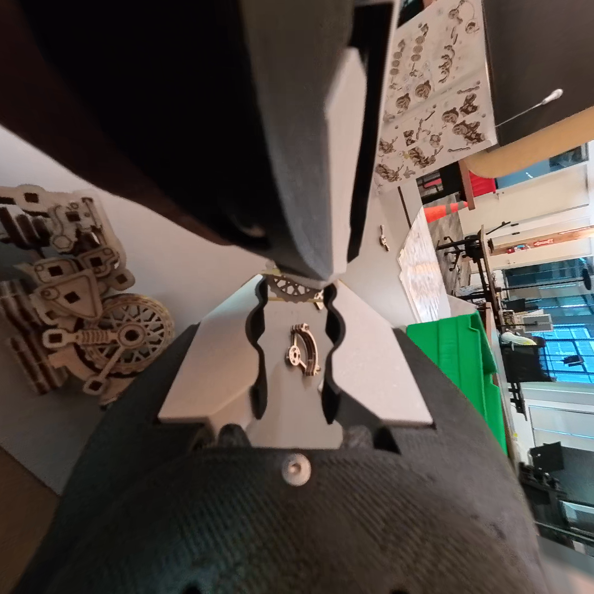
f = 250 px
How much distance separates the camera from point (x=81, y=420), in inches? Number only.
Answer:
4.2
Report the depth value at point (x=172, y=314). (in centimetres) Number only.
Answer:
14.0
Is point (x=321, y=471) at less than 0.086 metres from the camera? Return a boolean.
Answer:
True
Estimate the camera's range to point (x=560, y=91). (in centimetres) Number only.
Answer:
31.4
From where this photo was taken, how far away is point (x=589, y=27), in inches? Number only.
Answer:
11.6
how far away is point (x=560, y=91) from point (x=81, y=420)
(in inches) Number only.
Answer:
22.2
